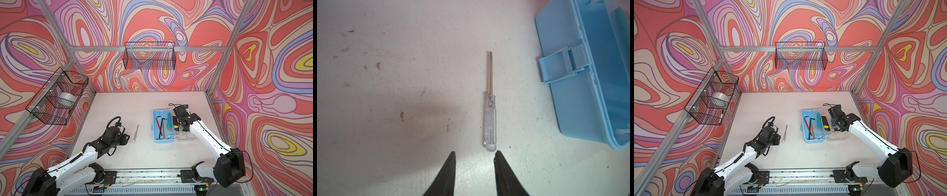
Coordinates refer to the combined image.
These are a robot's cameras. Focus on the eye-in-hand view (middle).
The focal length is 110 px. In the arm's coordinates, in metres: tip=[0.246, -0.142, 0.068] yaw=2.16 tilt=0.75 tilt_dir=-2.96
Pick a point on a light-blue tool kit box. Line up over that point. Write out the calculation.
Light-blue tool kit box: at (570, 101)
Spot straight below the gripper: (458, 145)
Offset right in the image ≈ 0.188 m
Offset up in the image ≈ 0.061 m
Image right, in the arm's axes = (cos(yaw), sin(yaw)) = (cos(2.16), sin(2.16)) = (-0.556, 0.831)
Image up, in the arm's axes = (-sin(yaw), cos(yaw)) = (-0.831, -0.556)
Move = offset right × image right + offset up × image up = 0.188 × (-0.556, 0.831) + 0.061 × (-0.831, -0.556) = (-0.155, 0.122) m
Goal = tip + move = (0.246, -0.142) + (-0.155, 0.122) = (0.091, -0.020) m
Length of the move = √((-0.155)² + 0.122²) = 0.197 m
Lined up before the move (within 0.02 m)? 0.197 ≥ 0.02, so no
